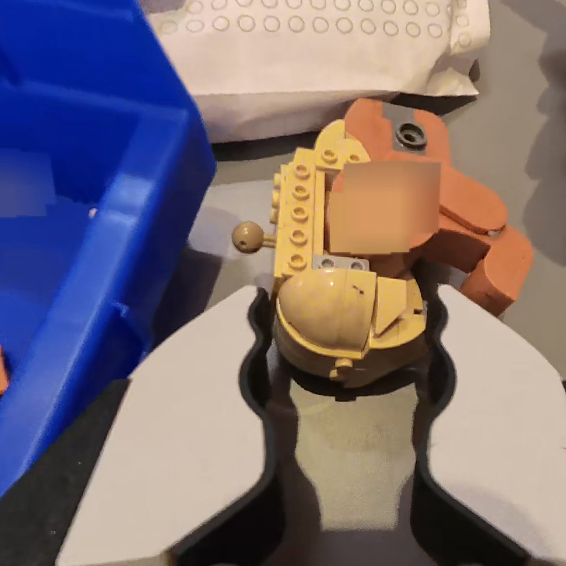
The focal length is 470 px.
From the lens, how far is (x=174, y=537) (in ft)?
0.207

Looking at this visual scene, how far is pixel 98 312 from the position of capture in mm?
121

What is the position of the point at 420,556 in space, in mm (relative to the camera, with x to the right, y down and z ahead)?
(42, 83, 129)

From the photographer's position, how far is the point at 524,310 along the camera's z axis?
0.525 feet

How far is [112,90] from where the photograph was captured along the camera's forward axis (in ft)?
0.485

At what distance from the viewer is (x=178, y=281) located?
0.182m

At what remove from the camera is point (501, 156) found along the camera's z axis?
191 millimetres

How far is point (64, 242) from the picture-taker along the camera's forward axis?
19.1cm

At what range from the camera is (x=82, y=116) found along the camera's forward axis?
0.519ft

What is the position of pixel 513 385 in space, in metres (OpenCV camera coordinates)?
(0.044, 0.020, 0.083)

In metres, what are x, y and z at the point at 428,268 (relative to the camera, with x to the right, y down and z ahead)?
(0.055, -0.005, 0.171)

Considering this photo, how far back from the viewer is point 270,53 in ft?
0.598
